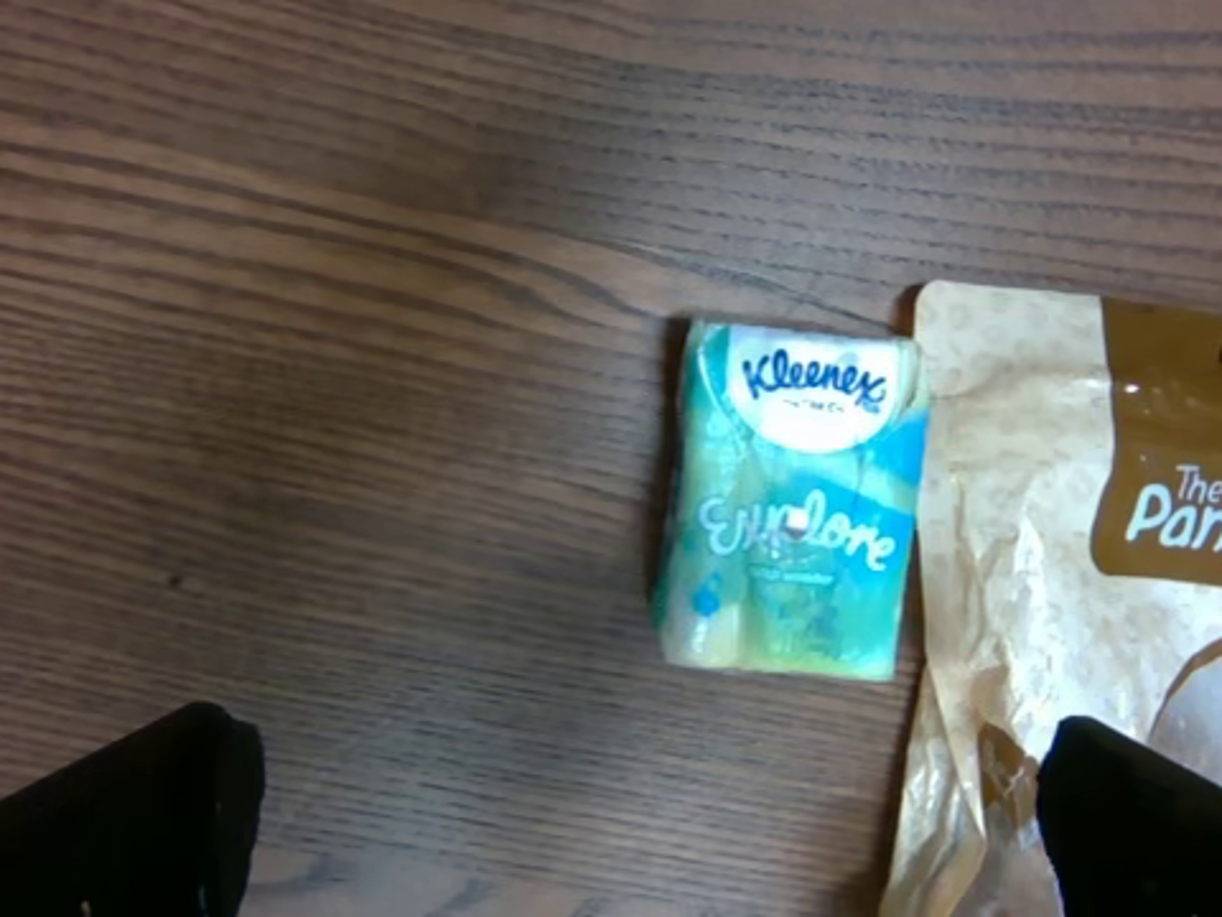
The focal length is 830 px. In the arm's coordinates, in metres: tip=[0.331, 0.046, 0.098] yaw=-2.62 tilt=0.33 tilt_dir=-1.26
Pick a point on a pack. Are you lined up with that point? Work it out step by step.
Pack: at (793, 497)
Where the gripper would land: (606, 543)
Error right in the image ≈ 0.037 m
Error up in the image ≈ 0.017 m
Image right, in the arm's axes = (cos(yaw), sin(yaw)) = (cos(-2.62), sin(-2.62)) = (-0.867, -0.498)
Image up, in the arm's axes = (-sin(yaw), cos(yaw)) = (0.498, -0.867)
Move = error right · image right + error up · image up = 0.037 · (-0.867, -0.498) + 0.017 · (0.498, -0.867) = (-0.024, -0.033) m
Goal = tip + move = (0.331, 0.046) + (-0.024, -0.033) = (0.307, 0.013) m
Distance to move = √((-0.024)² + (-0.033)²) = 0.041 m
Lined up (within 0.02 m)? 0.041 ≥ 0.02, so no
